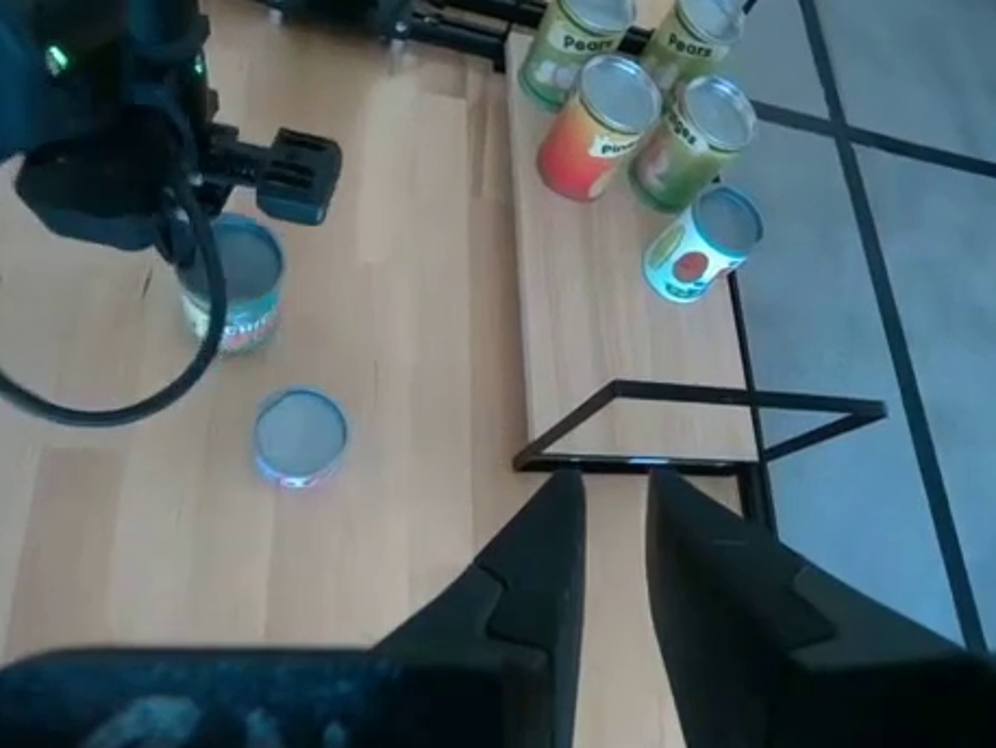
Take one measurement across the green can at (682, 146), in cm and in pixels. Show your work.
Actual size ≈ 11.6 cm
Edge pixels: (639, 192), (739, 89)
Size in pixels = √((739 - 639)² + (192 - 89)²) = 144 px
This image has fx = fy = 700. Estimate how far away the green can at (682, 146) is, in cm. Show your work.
Depth = focal length × actual size / size in pixels = 700 × 11.6 / 144 = 56.4 cm
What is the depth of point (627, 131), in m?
0.528
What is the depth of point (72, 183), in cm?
29.4
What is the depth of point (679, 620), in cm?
8.3
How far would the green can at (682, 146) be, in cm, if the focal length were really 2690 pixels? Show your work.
Depth = focal length × actual size / size in pixels = 2690 × 11.6 / 144 = 216.7 cm
